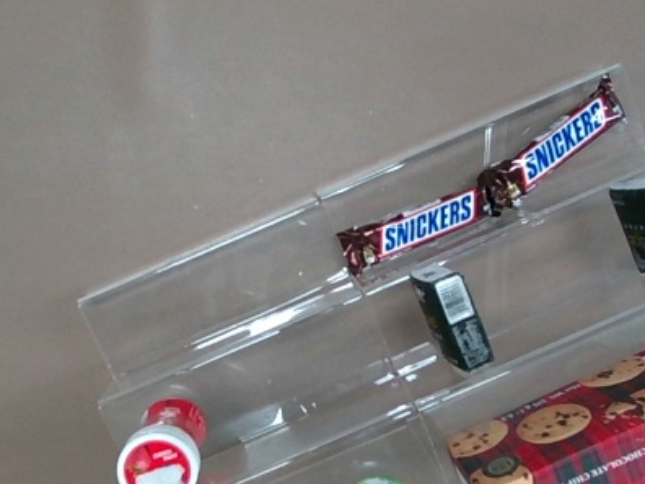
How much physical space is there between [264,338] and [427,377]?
0.495 ft

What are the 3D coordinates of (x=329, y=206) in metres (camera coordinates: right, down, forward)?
(0.006, -0.031, 0.570)

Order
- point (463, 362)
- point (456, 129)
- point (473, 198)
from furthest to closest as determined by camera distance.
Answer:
point (456, 129)
point (473, 198)
point (463, 362)

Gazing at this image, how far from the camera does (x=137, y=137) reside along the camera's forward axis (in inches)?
21.87

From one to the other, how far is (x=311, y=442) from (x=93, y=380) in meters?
0.204

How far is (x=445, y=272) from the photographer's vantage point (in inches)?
18.78

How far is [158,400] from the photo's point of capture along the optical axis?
49.8 centimetres

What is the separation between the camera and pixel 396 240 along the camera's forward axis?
50.7 centimetres

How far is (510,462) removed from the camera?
0.376 meters

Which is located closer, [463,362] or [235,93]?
[463,362]

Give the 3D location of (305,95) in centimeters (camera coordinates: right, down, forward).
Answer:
(-1.5, -12.5, 56.6)

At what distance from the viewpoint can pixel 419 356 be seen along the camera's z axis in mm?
583

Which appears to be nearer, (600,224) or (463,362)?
(463,362)

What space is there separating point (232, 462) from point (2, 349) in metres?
0.224

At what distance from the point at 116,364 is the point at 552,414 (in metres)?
0.363

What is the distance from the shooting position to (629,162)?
0.585m

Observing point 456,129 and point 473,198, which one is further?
point 456,129

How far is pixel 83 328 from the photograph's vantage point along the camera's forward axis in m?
0.559

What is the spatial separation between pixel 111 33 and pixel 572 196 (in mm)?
417

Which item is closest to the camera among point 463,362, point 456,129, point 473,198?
point 463,362

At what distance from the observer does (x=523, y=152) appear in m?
0.519

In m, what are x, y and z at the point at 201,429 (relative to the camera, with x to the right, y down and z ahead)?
(-0.088, 0.135, 0.456)

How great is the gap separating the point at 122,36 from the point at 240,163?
0.141m
